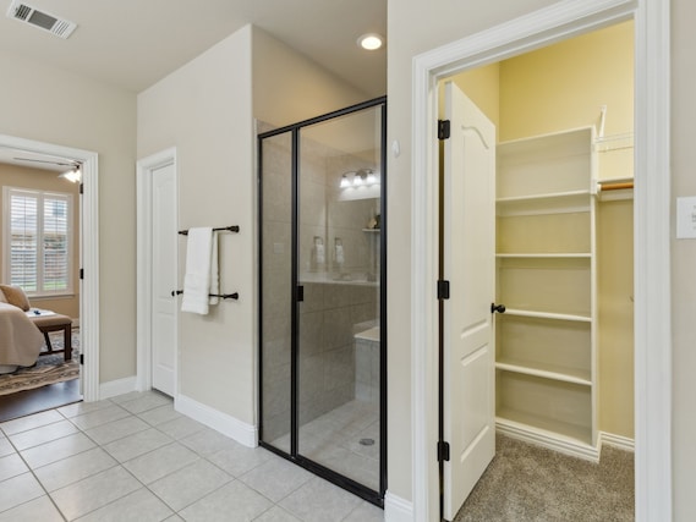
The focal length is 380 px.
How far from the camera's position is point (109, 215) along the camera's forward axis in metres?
3.44

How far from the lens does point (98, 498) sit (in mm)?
2014

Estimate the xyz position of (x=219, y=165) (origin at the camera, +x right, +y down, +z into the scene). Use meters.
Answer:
(-0.94, -0.70, 2.76)

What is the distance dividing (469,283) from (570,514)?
1250 millimetres

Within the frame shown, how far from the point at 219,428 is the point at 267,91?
2450 mm

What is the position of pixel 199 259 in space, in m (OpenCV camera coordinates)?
(-1.09, -0.01, 2.78)

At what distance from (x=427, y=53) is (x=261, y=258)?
5.20 feet

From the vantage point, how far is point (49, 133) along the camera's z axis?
3.12 m

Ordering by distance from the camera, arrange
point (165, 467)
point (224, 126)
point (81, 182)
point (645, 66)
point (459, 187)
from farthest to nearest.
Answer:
point (81, 182) → point (224, 126) → point (165, 467) → point (459, 187) → point (645, 66)

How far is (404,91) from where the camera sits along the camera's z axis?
1.73 m

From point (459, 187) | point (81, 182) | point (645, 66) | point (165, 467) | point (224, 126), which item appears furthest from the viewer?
point (81, 182)

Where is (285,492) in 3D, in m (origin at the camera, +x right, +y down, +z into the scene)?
(-0.34, 1.26, 2.06)

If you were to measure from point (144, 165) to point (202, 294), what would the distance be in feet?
5.21

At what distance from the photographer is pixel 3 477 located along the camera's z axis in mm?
2201

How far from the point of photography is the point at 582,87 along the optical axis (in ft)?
8.26

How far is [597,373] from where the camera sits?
7.94 feet

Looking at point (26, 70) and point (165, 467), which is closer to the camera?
point (165, 467)

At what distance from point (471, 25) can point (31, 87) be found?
3392mm

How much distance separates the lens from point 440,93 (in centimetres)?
185

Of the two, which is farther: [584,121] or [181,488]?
[584,121]

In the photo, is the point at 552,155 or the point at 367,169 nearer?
the point at 367,169

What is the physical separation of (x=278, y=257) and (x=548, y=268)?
189 cm

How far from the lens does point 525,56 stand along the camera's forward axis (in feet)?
8.97
